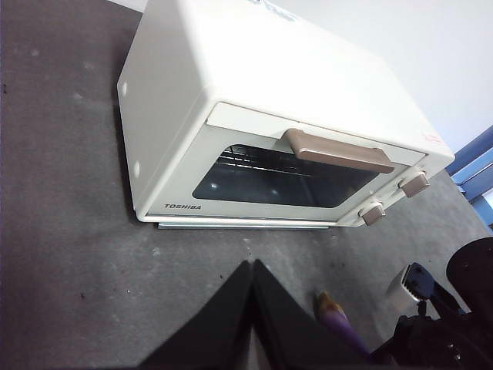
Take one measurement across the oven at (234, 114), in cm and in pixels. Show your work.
True size ≈ 38.6 cm
Opposite edges: (121, 114), (422, 114)
Size in pixels = 422 − 121 = 301 px
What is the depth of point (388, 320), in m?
0.513
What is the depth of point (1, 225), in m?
0.311
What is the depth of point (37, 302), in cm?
29.2
